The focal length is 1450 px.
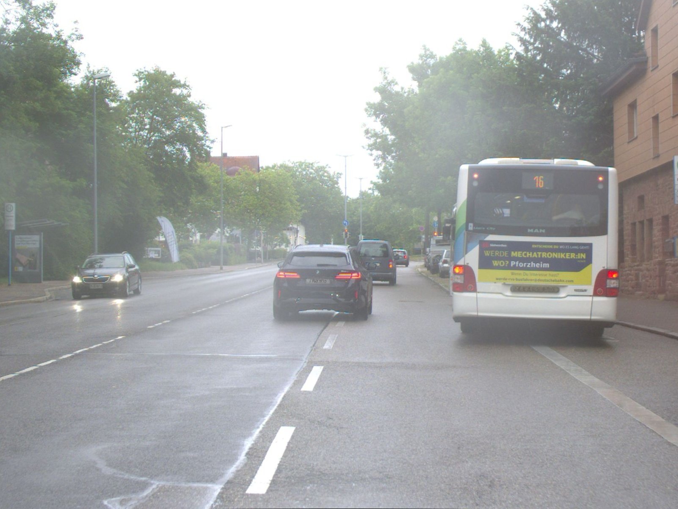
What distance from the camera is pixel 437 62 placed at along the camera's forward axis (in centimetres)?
6354

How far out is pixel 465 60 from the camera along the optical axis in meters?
51.8

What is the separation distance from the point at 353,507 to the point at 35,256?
200ft

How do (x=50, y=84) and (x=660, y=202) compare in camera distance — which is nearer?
(x=660, y=202)

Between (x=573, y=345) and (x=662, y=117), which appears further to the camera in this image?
(x=662, y=117)

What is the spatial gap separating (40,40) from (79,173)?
17.6 m

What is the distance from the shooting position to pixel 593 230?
71.5ft

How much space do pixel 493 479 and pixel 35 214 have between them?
64.1 meters

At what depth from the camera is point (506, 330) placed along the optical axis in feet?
72.3

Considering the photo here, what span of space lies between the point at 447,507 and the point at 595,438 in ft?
11.3

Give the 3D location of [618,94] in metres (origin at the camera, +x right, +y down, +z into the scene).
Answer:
(8.85, -5.01, 45.92)

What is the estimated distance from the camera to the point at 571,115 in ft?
150

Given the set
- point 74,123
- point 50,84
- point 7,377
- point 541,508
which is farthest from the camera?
point 74,123

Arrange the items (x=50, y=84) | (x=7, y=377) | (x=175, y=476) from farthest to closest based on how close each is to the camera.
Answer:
(x=50, y=84) → (x=7, y=377) → (x=175, y=476)

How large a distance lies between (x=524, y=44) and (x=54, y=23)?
22199mm

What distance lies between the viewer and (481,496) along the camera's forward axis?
8.87 meters

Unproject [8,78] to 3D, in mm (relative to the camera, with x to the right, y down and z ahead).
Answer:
(-15297, -8078, 67204)

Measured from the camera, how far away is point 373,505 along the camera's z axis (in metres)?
8.60

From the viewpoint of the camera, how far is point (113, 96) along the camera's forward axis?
79.3 meters

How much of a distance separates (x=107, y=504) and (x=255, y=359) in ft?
34.1

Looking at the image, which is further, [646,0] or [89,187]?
[89,187]

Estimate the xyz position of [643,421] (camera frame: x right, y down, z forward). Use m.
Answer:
(2.62, 1.43, 12.50)

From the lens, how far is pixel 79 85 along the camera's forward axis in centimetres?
7573
